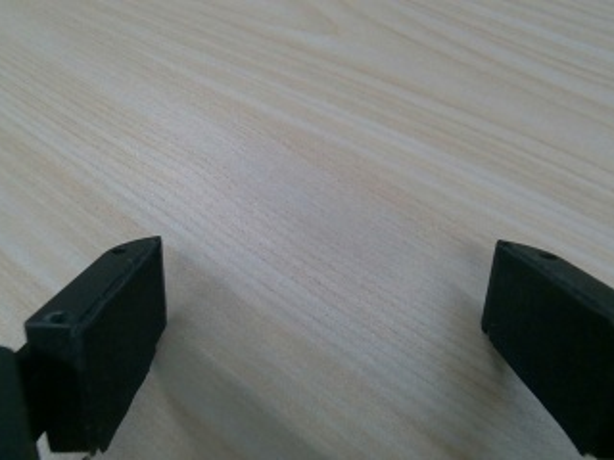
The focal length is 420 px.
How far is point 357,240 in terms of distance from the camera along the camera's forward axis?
0.12m

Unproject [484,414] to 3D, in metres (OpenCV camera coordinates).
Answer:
(0.040, 0.042, 0.095)

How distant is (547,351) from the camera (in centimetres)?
7.2

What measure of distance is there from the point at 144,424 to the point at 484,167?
0.380ft

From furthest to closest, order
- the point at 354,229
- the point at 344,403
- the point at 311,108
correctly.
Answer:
the point at 311,108 → the point at 354,229 → the point at 344,403

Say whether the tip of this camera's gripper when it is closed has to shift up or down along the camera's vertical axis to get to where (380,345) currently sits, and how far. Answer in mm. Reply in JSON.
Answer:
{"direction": "down", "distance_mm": 21}

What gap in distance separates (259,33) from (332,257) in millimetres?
96

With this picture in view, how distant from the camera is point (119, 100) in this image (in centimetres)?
13.6

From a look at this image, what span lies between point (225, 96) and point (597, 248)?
0.12 meters

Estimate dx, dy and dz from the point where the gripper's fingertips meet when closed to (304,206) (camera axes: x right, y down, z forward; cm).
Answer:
(-0.3, -1.3, 0.7)

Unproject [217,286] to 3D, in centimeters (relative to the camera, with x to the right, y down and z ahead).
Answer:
(-2.3, 1.5, 10.7)

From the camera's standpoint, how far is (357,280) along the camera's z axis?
0.359 ft

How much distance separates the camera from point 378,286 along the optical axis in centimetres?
10.9

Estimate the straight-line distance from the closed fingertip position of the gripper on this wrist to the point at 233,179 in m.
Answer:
0.03

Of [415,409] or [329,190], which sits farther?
[329,190]

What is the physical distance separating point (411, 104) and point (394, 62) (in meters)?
0.02

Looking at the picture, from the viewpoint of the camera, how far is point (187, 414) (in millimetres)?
92

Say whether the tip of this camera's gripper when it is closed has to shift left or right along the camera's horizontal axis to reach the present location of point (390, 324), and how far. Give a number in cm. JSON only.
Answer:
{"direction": "right", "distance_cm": 1.8}

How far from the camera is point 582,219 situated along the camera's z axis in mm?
122

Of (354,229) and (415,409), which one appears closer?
(415,409)

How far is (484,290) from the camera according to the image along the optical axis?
0.11 m

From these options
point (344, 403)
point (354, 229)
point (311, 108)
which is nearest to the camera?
point (344, 403)

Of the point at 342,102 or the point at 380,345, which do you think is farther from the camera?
the point at 342,102

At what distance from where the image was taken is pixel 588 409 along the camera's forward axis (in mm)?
65

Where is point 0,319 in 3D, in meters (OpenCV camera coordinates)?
(-0.077, 0.022, 0.100)

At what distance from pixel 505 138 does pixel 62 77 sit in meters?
0.15

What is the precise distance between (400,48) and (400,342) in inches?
4.25
